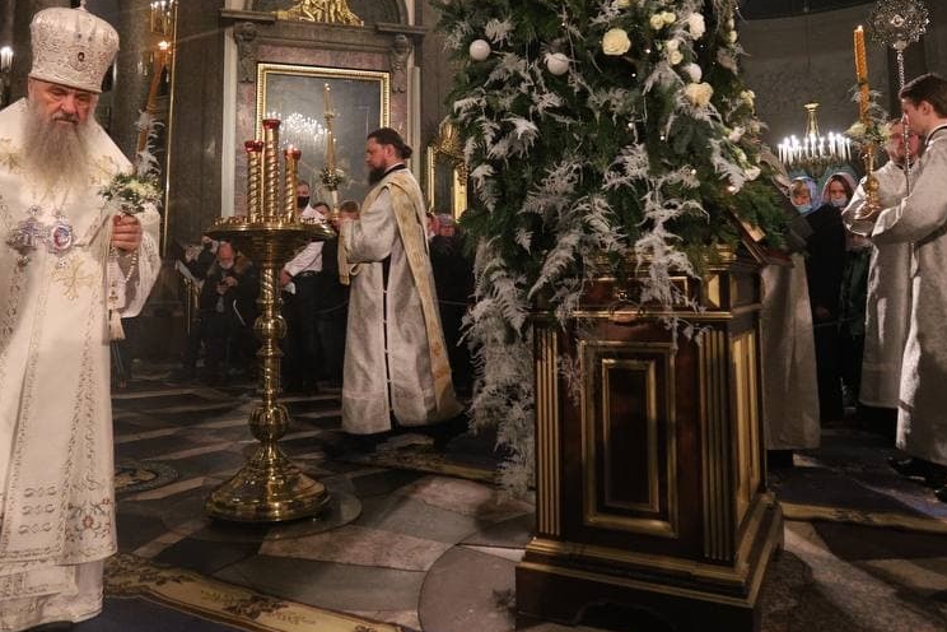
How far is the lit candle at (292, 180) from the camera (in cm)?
367.9
